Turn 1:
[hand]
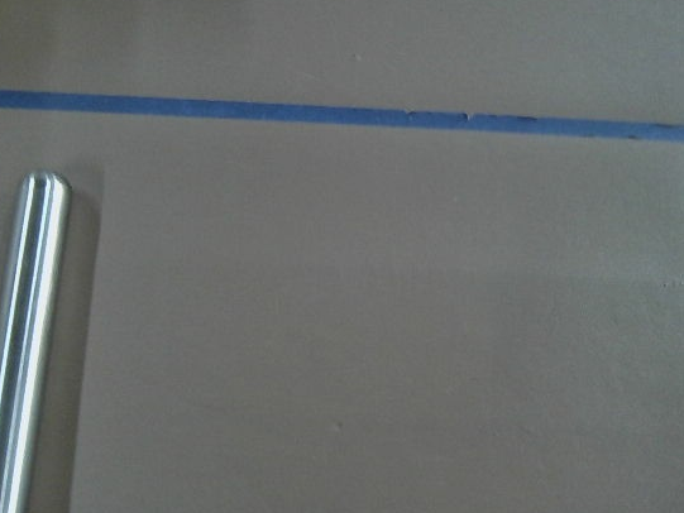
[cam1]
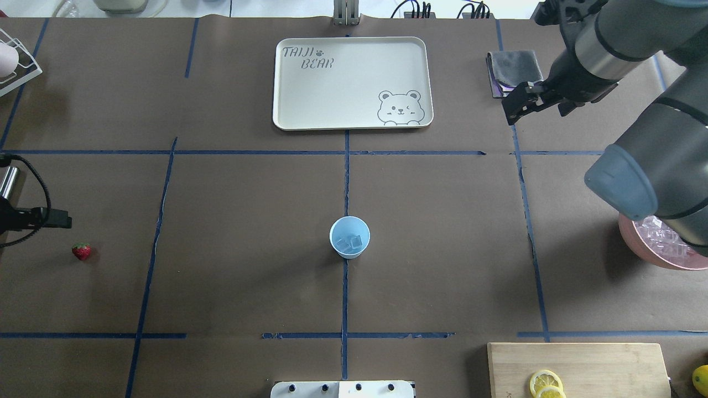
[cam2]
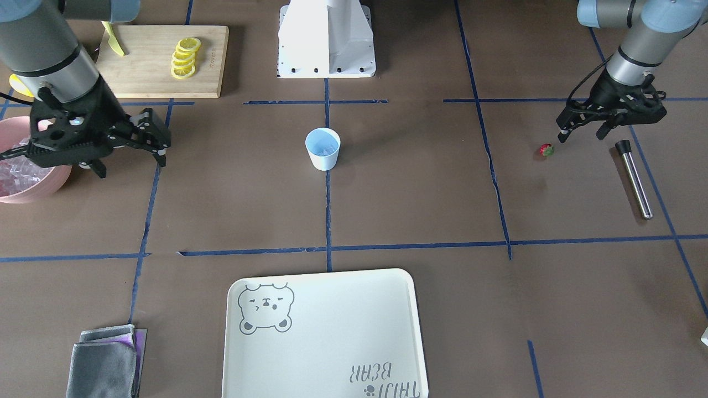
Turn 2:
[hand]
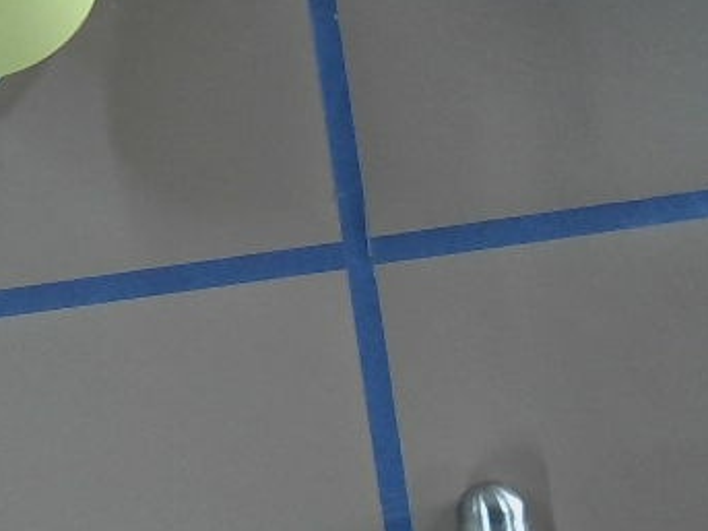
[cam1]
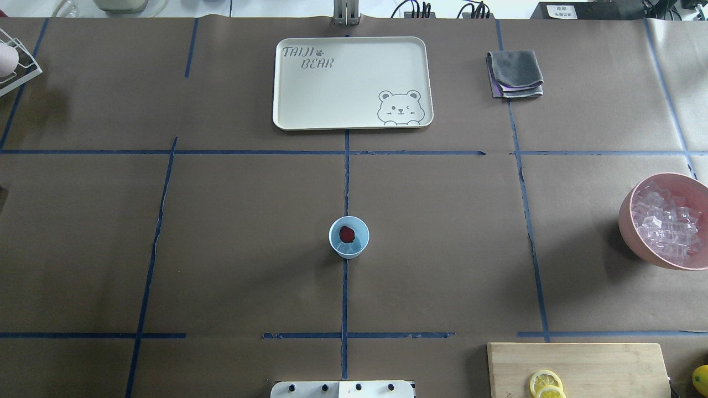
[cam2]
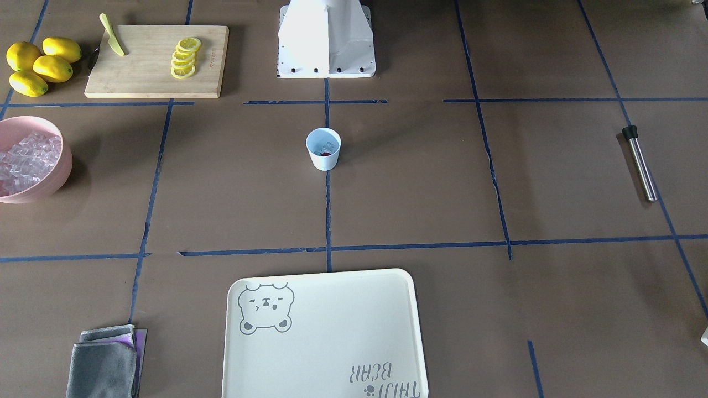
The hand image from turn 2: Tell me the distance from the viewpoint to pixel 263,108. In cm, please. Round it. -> 35cm.
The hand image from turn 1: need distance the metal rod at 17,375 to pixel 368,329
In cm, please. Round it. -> 16cm.
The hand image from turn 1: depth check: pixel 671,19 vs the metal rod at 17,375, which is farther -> Pixel 671,19.
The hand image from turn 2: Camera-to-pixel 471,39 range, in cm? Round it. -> 35cm.
